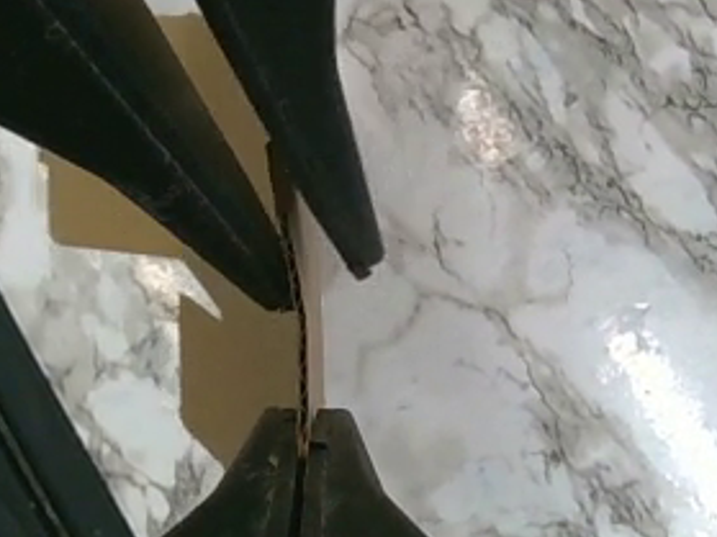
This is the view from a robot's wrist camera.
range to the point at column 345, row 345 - 460 millimeters
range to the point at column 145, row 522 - 469 millimeters
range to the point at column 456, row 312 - 454 millimeters
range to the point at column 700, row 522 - 437 millimeters
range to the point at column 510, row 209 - 453 millimeters
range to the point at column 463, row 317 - 454 millimeters
